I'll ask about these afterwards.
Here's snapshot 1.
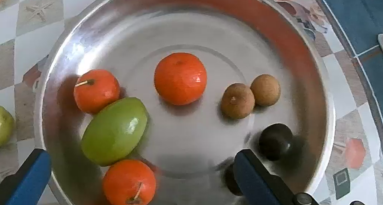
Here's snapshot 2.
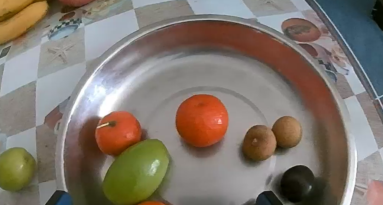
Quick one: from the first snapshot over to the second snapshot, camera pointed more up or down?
Up
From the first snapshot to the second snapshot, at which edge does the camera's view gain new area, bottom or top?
Top
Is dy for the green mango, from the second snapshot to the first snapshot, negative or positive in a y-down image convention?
Negative
